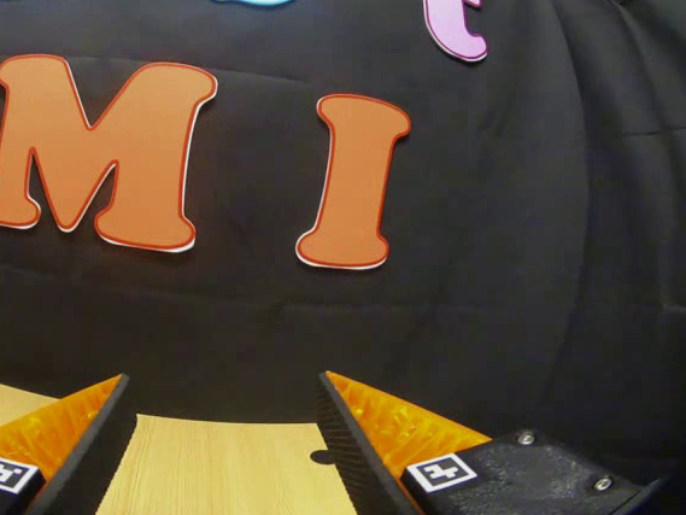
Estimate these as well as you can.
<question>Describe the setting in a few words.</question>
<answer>Light wooden surface before a black cloth backdrop</answer>
<question>Need the closer of the point at x=472, y=376 and the point at x=195, y=107 to the camera.</question>
<answer>The point at x=195, y=107.</answer>
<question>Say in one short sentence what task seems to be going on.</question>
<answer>An open gripper is held over a bare patch of surface, but no specific task is clear yet.</answer>
<question>Let me know the depth of the desk located at x=230, y=499. No need to be exact.</question>
<answer>44 cm.</answer>
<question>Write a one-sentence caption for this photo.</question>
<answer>An open gripper with orange fingers points toward a black cloth backdrop decorated with large orange letters M and I.</answer>
